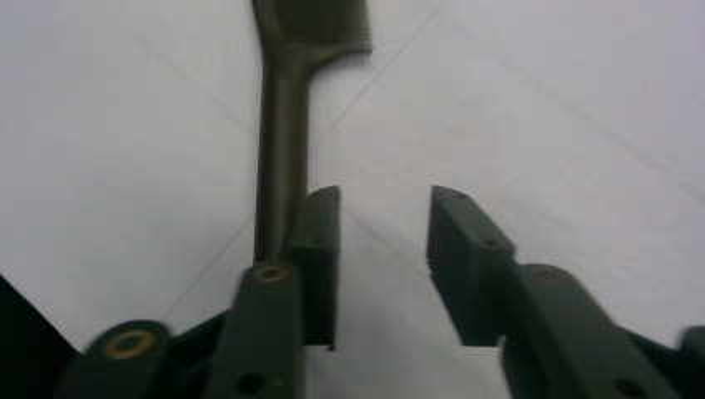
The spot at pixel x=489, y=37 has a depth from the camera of 16 cm.
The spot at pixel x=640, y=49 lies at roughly 15 cm from the camera.
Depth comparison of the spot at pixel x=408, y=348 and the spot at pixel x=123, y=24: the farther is the spot at pixel x=123, y=24.
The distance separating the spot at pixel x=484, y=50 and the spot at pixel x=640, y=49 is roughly 7 cm.
